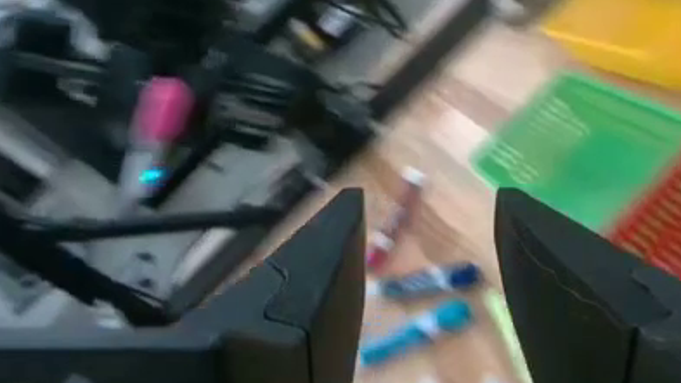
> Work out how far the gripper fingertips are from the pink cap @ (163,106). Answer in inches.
12.0 in
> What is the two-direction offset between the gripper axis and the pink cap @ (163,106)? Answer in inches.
left 6.0 in / down 2.9 in
